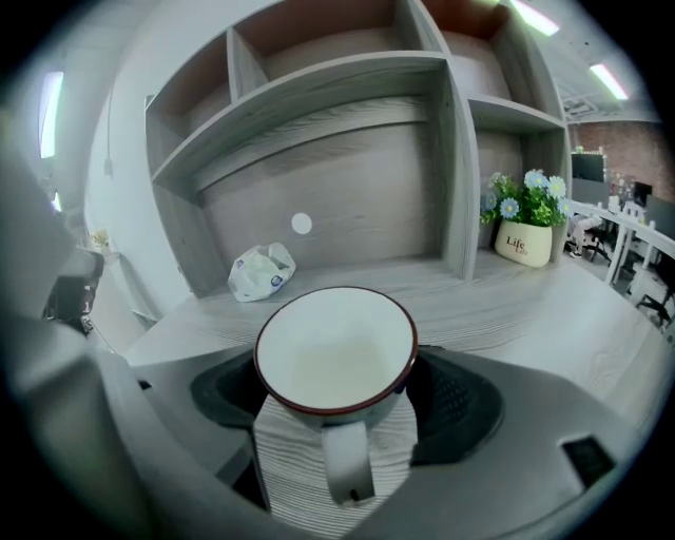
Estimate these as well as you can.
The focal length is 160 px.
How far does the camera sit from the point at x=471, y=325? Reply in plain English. The photo places the point at x=471, y=325 at a depth of 15.3 cm.
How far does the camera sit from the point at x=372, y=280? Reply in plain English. The photo places the point at x=372, y=280 at a depth of 29.4 cm.
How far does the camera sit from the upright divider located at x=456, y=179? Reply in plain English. The photo places the upright divider located at x=456, y=179 at a depth of 19.9 cm.
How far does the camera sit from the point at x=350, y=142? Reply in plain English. The photo places the point at x=350, y=142 at a depth of 26.8 cm.
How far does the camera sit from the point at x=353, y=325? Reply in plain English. The photo places the point at x=353, y=325 at a depth of 7.5 cm.
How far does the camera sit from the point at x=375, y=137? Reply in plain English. The photo places the point at x=375, y=137 at a depth of 25.7 cm.
